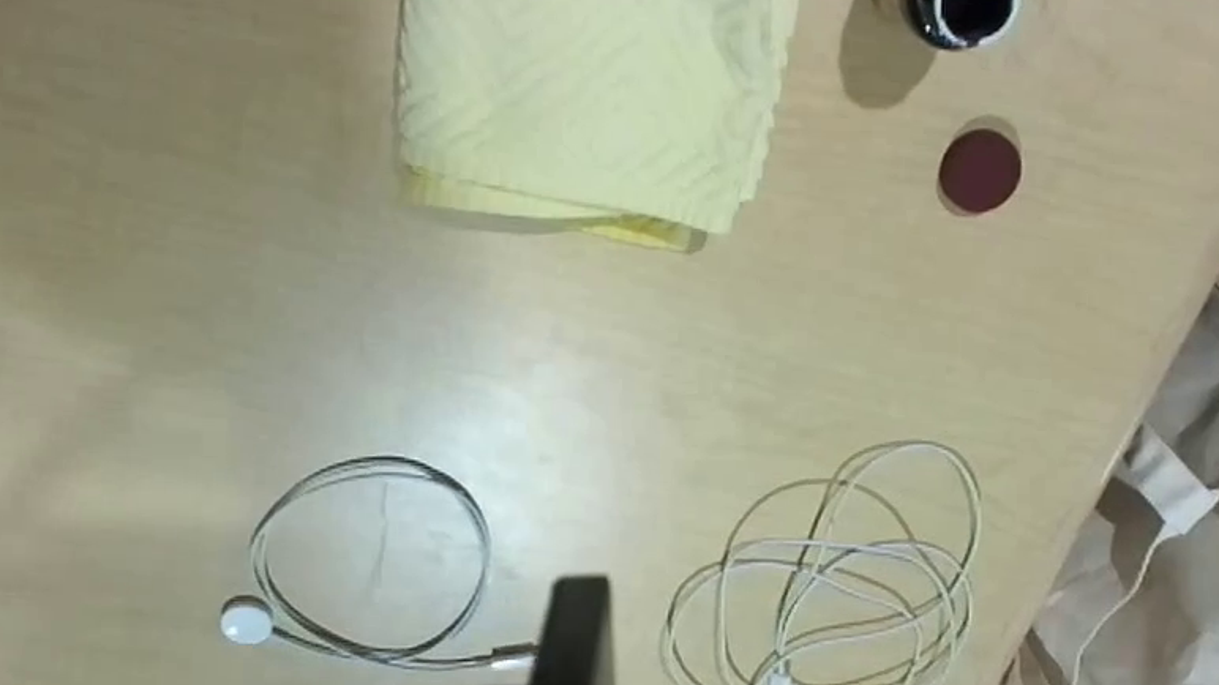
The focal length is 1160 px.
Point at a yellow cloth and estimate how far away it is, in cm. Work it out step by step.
Position in the image: (591, 46)
Edges: (398, 93), (777, 93)
Apparent size = 777 − 398 = 379 px
Real size ≈ 17.3 cm
Depth = focal length × real size / apparent size = 1160 × 17.3 / 379 = 52.9 cm
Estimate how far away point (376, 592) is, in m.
0.67
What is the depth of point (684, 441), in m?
0.65
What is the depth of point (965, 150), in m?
0.59
